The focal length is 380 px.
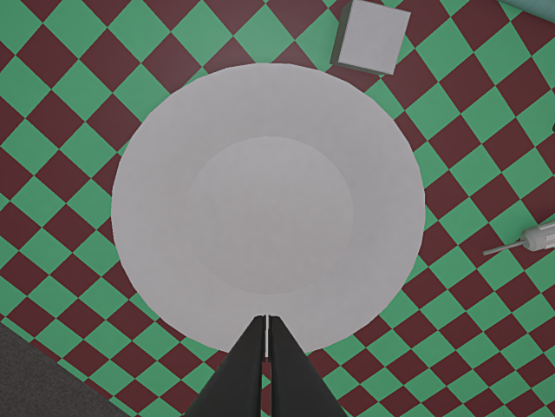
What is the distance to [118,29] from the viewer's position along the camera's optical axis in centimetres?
23.5

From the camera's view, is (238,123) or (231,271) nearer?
(238,123)

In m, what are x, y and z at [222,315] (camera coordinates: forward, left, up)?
(0.290, 0.042, -0.082)

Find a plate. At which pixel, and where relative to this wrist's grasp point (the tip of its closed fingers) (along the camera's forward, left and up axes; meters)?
[268,206], offset (0.094, 0.002, 0.054)

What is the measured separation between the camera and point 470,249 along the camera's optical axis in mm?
292

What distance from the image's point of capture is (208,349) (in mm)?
315

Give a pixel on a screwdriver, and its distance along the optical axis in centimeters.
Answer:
(532,238), 27.3 centimeters

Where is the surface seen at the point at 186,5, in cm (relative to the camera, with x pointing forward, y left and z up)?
(23.1, 5.6, 12.4)

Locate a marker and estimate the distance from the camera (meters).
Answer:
(535, 8), 0.227 meters

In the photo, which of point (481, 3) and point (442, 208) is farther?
point (442, 208)

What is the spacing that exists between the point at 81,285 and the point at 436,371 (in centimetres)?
30.4

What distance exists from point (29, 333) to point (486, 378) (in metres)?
0.389

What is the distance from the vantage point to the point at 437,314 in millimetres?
310

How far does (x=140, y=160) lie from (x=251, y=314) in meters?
0.142

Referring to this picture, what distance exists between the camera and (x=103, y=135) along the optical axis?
25.5 centimetres

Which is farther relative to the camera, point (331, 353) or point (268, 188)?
point (331, 353)

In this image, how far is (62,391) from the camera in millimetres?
1469

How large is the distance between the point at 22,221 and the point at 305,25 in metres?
0.240

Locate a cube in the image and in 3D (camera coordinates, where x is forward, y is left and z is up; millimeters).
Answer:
(369,37), at (210, -51, 95)

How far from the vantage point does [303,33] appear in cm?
23.9

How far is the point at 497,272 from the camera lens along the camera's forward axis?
0.981 feet
